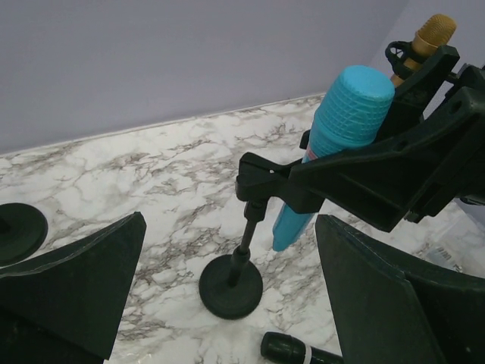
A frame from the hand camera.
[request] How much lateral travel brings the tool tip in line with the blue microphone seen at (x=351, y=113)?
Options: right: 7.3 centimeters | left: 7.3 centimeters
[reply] right: 7.3 centimeters
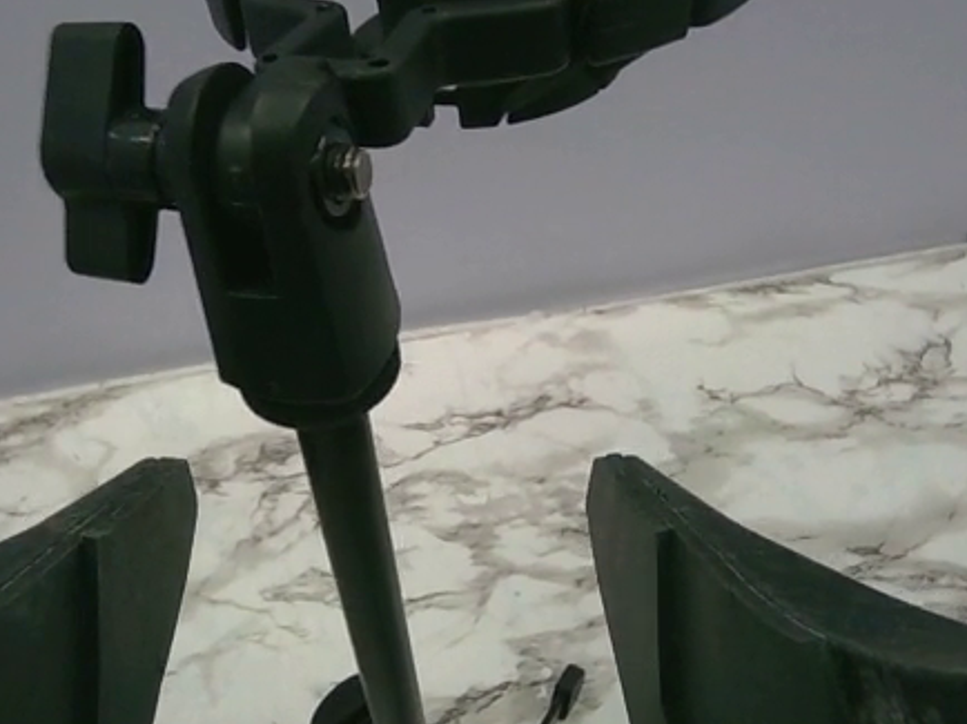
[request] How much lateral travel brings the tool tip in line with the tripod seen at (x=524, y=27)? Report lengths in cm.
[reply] Right: 1.9 centimeters.
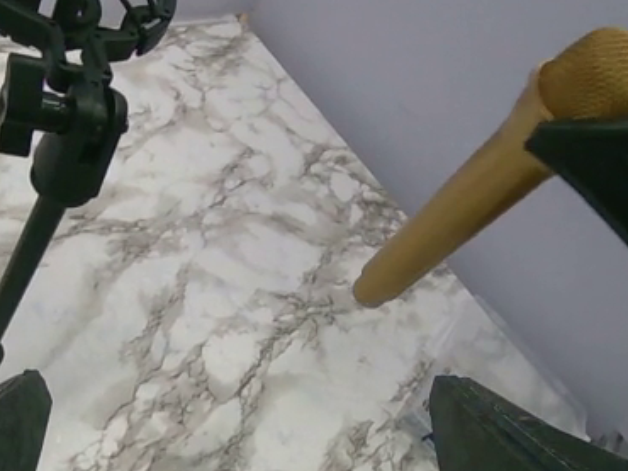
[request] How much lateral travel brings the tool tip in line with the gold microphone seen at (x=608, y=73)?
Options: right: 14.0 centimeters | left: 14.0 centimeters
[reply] right: 14.0 centimeters
